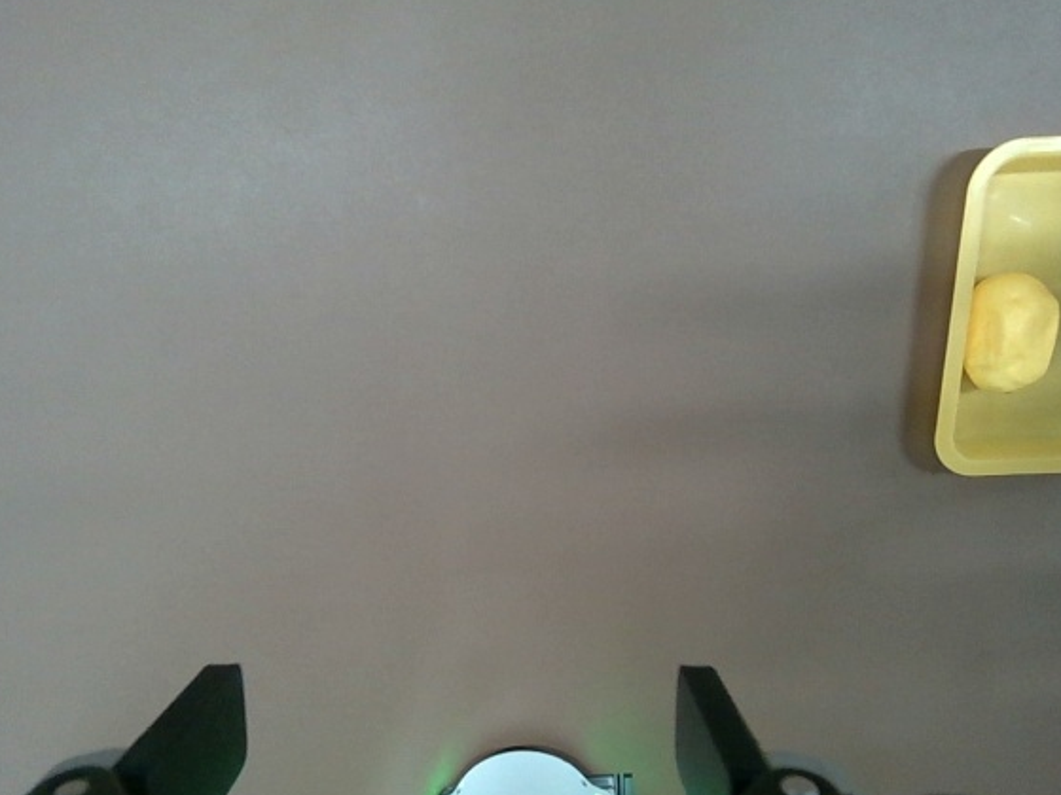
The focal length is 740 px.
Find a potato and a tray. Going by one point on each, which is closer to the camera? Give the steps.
Potato: pixel (1012, 328), depth: about 55.0 cm
Tray: pixel (957, 440), depth: about 61.4 cm
Compare the depths: 55.0 < 61.4
Answer: potato
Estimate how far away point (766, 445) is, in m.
0.62
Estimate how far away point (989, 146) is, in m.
0.55
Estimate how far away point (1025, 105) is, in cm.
54.3
